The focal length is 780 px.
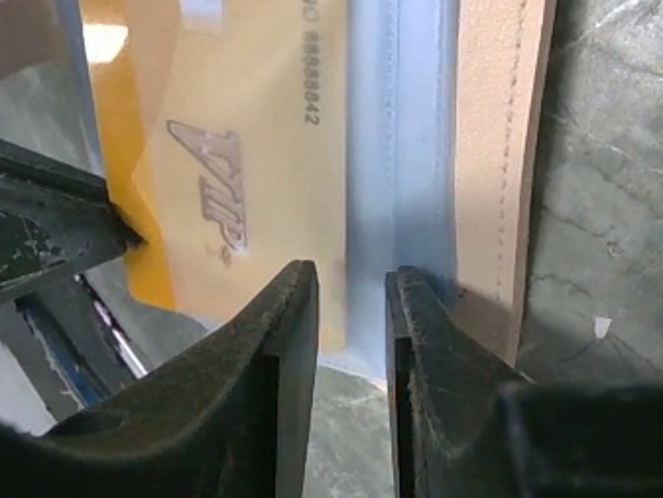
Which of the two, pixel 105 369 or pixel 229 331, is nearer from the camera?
pixel 229 331

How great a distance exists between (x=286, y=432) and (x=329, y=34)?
0.215 ft

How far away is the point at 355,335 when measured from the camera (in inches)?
6.49

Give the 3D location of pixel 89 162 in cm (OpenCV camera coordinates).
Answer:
(-7.8, -2.8, 25.5)

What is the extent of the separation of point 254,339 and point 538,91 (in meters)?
0.05

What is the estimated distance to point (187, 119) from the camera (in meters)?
0.15

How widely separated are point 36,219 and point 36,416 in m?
0.28

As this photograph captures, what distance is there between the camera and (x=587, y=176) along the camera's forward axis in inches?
4.56

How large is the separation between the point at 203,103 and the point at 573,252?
0.07 metres

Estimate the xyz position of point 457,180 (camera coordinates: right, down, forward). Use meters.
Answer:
(0.021, -0.011, 0.127)

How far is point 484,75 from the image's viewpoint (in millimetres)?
114

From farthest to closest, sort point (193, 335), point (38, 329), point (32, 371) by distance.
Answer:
point (32, 371), point (38, 329), point (193, 335)

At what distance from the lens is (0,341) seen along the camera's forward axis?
414mm

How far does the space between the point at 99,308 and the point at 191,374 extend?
0.22 metres

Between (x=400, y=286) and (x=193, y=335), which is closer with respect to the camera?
(x=400, y=286)

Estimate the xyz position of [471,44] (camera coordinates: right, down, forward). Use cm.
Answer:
(2.1, -3.1, 11.4)

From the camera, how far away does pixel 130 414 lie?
0.08 meters

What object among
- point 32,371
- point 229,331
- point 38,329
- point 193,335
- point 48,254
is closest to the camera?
point 229,331

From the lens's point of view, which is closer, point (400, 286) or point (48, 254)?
point (400, 286)

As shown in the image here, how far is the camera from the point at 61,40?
0.738 feet

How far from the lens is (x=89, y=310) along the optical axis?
305mm

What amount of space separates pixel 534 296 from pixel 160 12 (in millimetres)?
84

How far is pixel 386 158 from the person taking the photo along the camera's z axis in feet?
0.44
